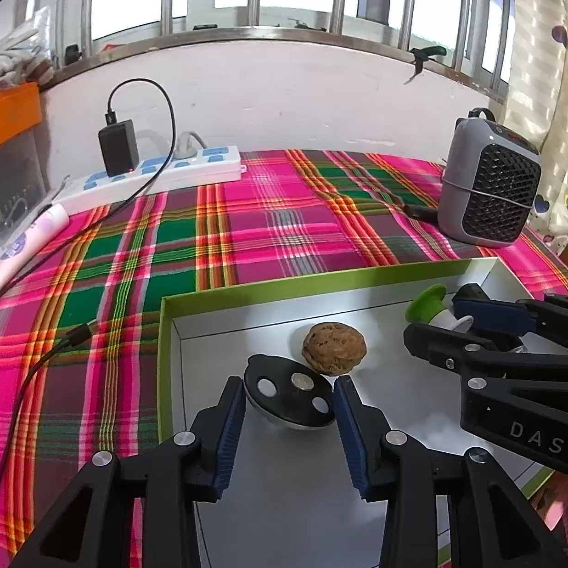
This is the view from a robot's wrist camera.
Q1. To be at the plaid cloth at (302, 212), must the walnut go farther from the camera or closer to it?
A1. Farther.

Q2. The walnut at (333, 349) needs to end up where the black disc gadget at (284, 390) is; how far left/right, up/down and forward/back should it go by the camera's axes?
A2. Left: 23 mm; down: 16 mm; back: 13 mm.

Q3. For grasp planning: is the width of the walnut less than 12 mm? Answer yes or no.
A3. No.

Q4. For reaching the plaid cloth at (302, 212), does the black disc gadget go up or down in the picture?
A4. Up.

